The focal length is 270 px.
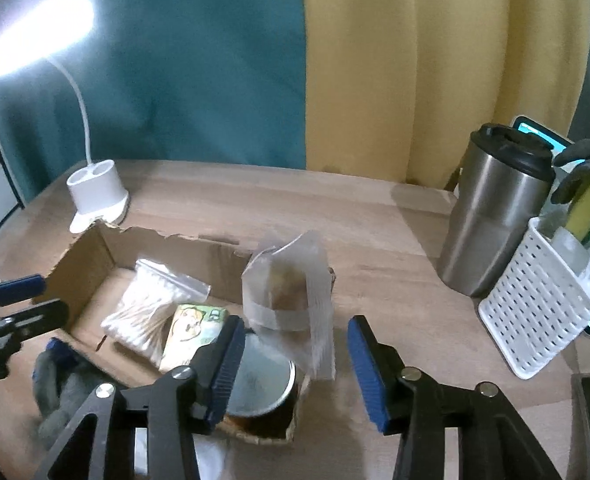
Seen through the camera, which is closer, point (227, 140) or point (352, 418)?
point (352, 418)

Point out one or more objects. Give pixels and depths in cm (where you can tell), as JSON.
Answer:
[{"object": "steel tumbler", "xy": [493, 217], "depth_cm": 18.2}, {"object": "red can", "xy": [260, 381], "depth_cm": 13.0}, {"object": "white perforated basket", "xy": [533, 306]}, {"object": "shallow cardboard box", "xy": [93, 248], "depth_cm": 23.5}, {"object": "small cartoon-printed carton", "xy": [194, 328], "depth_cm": 19.3}, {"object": "clear snack bag", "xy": [291, 297]}]

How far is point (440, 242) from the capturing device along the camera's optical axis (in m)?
0.306

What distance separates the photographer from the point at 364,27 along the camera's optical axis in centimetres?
24.9

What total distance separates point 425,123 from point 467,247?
0.210m

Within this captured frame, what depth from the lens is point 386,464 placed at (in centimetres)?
13.5

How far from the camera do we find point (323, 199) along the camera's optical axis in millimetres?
376

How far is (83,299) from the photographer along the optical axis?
225 mm

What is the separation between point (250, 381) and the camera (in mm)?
130

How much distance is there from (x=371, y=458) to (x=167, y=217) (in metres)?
0.364

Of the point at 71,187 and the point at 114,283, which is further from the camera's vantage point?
the point at 71,187

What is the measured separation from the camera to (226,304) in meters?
0.240

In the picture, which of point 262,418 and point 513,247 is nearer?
point 262,418

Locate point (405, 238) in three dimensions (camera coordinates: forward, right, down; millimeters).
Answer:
(313, 135, -2)

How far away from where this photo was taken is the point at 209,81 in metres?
0.353

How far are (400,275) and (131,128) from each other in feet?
1.778

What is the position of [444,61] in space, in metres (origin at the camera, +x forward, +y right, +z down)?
(0.265, 0.198, -0.241)

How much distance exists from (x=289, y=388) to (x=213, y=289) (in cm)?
13.6
